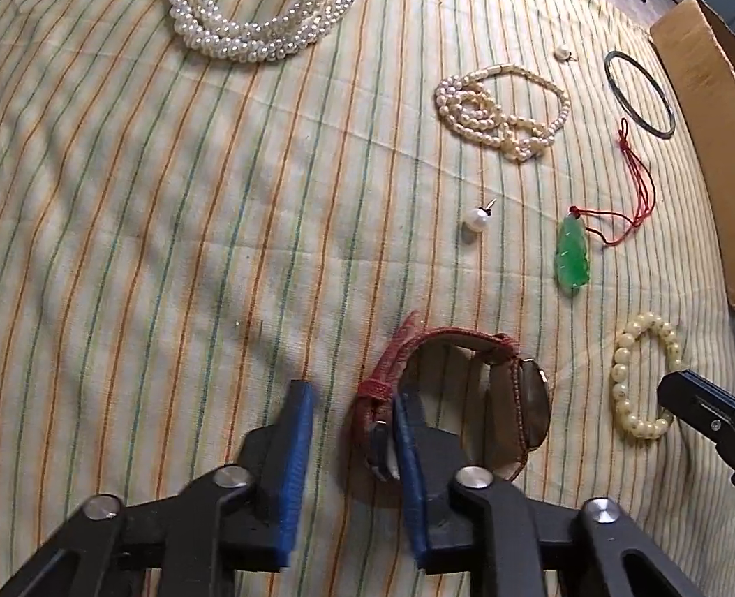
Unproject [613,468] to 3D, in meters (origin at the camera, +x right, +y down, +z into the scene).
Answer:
(0.105, 0.073, 0.152)

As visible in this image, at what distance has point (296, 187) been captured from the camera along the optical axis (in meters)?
0.13

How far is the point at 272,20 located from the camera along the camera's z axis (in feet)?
0.44

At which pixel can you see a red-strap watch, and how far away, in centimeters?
(458,396), 13.8 centimeters

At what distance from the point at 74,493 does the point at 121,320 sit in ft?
0.18

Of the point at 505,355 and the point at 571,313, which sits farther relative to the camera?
the point at 571,313

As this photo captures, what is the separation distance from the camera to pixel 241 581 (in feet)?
0.34

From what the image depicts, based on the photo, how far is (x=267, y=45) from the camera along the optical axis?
136mm

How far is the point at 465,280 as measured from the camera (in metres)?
0.15

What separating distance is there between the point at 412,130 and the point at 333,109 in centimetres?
3.1

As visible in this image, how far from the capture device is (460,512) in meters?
0.07

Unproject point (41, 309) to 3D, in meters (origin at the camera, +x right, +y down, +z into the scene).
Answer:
(-0.096, 0.004, 0.101)

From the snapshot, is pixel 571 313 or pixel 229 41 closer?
pixel 229 41

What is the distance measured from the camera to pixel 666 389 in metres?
0.17

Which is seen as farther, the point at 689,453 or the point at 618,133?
the point at 618,133

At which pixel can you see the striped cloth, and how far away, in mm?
(33, 194), 104 mm

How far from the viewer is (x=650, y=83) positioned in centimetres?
23.6

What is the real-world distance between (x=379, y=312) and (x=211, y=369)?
0.05m

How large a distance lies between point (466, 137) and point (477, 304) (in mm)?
69
